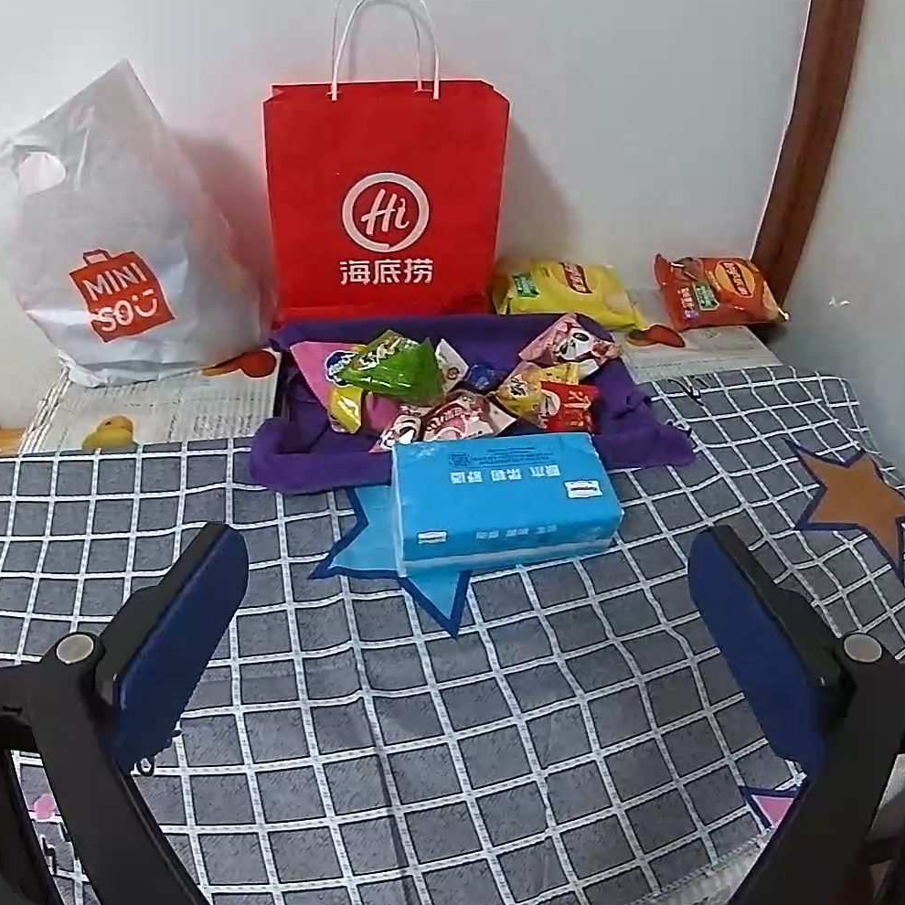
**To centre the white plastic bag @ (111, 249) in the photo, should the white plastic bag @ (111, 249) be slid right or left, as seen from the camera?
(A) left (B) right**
(B)

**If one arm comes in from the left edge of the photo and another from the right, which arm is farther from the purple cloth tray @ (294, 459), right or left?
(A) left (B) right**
(B)

